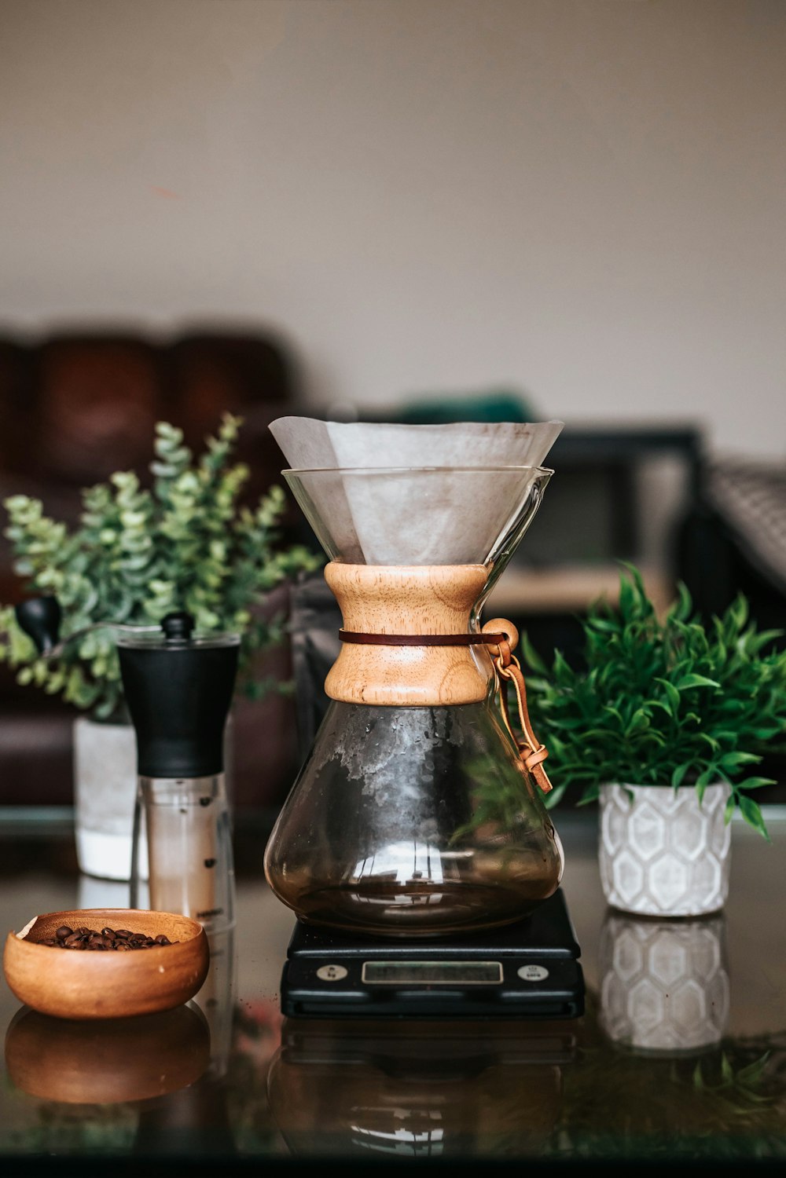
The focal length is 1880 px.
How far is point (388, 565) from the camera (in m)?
0.81
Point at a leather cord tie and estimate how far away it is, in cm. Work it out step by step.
Position in the image: (503, 681)
Opposite edges: (341, 629), (550, 782)
Span in the image = sqrt((550 - 341)^2 + (782 - 629)^2) = 259 px
Physical span: about 11.6 cm
Distance from the camera = focal length * physical span / span in the image = 1880 * 11.6 / 259 = 84.2 cm
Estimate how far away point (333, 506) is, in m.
0.82
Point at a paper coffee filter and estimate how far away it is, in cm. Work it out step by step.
Position in the image: (411, 443)
Opposite edges: (277, 440), (555, 440)
Span in the image = 555 - 277 = 278 px
Physical span: about 12.0 cm
Distance from the camera = focal length * physical span / span in the image = 1880 * 12.0 / 278 = 81.2 cm
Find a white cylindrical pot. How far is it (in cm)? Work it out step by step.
Position in the image: (105, 798)
Opposite edges: (103, 723), (108, 879)
Span in the image = sqrt((108 - 103)^2 + (879 - 723)^2) = 156 px
Physical span: about 9.0 cm
Distance from the camera = focal length * physical span / span in the image = 1880 * 9.0 / 156 = 108.5 cm
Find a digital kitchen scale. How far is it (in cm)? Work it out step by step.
Position in the image: (438, 973)
Opposite edges: (283, 980), (580, 966)
Span in the image = sqrt((580 - 283)^2 + (980 - 966)^2) = 297 px
Physical span: about 12.5 cm
Distance from the camera = focal length * physical span / span in the image = 1880 * 12.5 / 297 = 79.1 cm
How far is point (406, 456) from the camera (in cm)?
80.6
